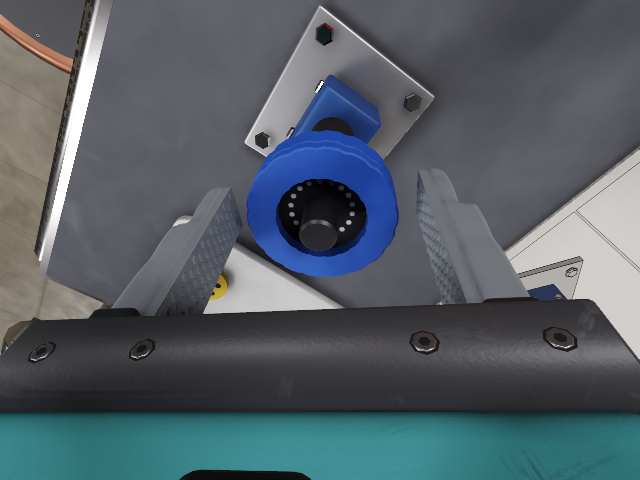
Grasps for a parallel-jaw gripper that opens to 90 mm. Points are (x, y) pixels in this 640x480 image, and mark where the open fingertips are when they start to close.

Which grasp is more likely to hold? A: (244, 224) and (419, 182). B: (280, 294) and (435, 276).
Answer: A

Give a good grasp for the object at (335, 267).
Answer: [[230, 184], [418, 209]]

